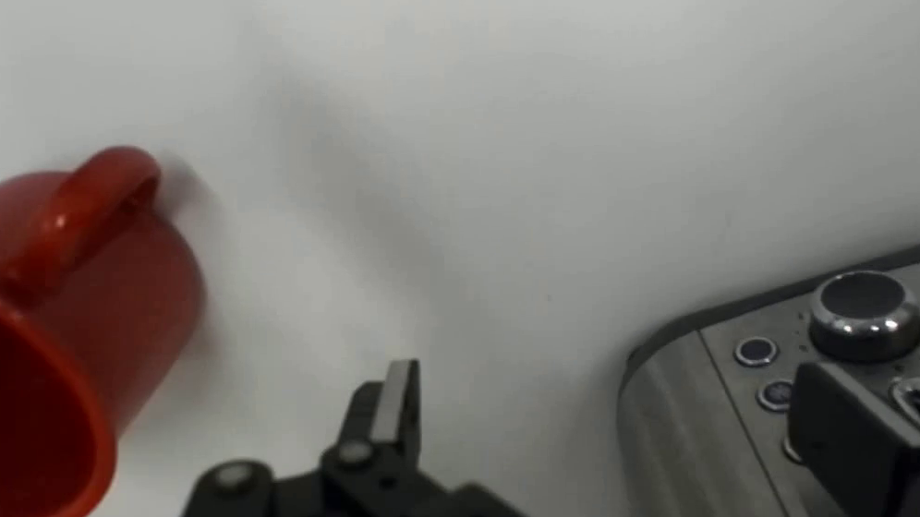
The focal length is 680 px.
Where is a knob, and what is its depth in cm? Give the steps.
Position in the image: (863, 316)
Endpoints: (866, 270), (866, 363)
Size in the image = 363 − 270 = 93 px
Real size ≈ 2.6 cm
Distance from the camera = focal length × real size ÷ size in the image = 680 × 2.6 ÷ 93 = 19.0 cm
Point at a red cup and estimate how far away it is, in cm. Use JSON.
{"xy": [151, 282], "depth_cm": 20.7}
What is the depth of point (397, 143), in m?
0.212
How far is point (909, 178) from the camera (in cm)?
20.8
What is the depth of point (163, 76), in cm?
20.5
